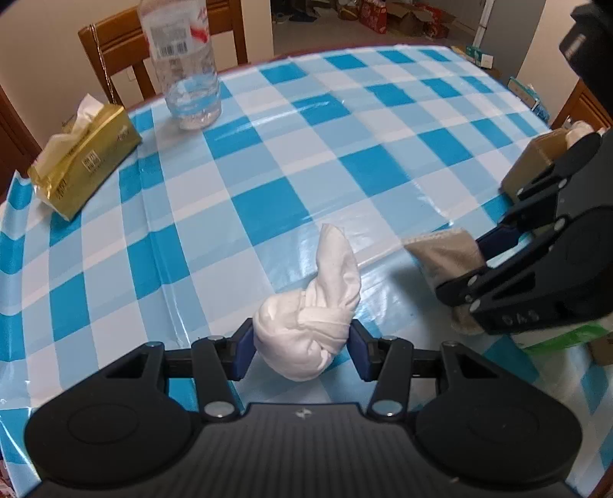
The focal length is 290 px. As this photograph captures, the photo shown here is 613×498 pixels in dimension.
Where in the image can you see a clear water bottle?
(184, 73)

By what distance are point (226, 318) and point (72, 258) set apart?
0.186 meters

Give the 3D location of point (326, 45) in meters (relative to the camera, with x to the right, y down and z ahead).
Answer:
(0.197, -1.814, 1.944)

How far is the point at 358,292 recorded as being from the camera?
6.13 inches

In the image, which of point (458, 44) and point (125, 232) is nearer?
point (125, 232)

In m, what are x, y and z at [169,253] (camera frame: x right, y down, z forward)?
(-0.114, -0.004, 0.226)

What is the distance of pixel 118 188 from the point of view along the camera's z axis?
0.853 feet

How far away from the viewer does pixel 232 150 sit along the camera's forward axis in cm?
27.8

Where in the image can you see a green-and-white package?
[563,337]

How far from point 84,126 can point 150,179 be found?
0.114m

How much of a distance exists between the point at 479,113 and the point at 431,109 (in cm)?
9.4

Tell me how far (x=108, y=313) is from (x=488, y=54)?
83.06 inches

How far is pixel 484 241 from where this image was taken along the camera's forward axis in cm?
17.3

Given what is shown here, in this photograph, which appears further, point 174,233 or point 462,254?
point 174,233

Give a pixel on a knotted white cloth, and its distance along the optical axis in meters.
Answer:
(310, 326), 0.134 meters

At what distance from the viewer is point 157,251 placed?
226 mm

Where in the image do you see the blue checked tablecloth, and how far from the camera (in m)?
(268, 207), 0.246 m

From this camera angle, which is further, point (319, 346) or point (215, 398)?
point (319, 346)

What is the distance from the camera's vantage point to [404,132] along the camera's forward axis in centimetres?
29.5

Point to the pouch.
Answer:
(444, 253)

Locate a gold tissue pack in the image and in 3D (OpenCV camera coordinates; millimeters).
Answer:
(84, 161), at (-235, -104, 228)

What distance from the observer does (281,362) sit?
129mm

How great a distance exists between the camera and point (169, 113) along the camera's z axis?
0.316 meters
